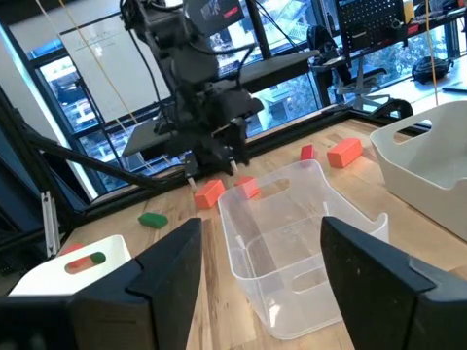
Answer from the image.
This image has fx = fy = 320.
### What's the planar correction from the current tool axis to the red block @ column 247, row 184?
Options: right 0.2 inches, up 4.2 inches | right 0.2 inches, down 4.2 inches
right 0.2 inches, down 4.2 inches

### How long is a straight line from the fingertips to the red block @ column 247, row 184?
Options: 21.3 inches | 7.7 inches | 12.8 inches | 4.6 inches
12.8 inches

